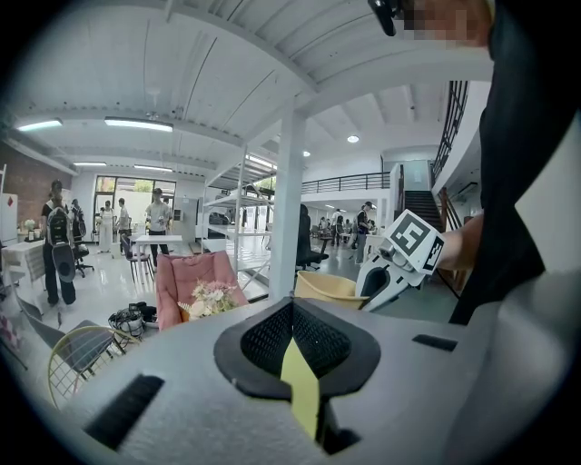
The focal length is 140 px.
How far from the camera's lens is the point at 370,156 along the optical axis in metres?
6.253

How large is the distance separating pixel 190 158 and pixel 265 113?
10.072ft

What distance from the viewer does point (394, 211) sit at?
236.7 centimetres

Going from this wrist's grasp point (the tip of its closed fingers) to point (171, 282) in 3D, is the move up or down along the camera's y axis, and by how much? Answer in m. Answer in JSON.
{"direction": "down", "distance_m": 0.377}

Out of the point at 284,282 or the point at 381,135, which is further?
the point at 381,135

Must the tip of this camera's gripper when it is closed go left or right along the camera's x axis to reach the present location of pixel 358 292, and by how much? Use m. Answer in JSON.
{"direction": "right", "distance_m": 0.121}

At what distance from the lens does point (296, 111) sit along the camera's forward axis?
1.482m

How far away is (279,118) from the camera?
168.3 centimetres

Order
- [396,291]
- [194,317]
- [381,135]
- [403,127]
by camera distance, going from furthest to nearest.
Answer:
1. [381,135]
2. [403,127]
3. [194,317]
4. [396,291]

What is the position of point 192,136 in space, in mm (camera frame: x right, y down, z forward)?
(-2184, -2060, 2329)

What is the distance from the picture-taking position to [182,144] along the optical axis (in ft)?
8.452

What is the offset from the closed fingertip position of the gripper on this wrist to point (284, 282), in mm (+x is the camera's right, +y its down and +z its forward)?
(-87, 632, 1556)

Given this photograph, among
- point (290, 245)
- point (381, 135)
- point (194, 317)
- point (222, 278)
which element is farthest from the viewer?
point (381, 135)

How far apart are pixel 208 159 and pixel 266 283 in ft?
13.060

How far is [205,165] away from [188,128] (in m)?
2.096

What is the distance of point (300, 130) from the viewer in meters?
1.565

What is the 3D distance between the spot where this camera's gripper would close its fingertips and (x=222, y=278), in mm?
1230

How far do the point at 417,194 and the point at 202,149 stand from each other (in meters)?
8.085

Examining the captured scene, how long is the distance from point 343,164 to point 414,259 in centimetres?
841.1

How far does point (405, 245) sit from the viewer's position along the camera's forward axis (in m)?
0.177

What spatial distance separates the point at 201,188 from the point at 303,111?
5.055 meters

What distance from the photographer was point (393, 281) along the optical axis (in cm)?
19.4

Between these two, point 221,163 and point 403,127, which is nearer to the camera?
point 221,163

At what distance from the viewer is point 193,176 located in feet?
15.184

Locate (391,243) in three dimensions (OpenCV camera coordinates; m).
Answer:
(0.171, 0.026, 0.202)

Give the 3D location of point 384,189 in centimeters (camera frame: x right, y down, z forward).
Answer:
(456.2, -192.9, 580.6)

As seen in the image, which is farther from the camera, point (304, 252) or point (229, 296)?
point (304, 252)
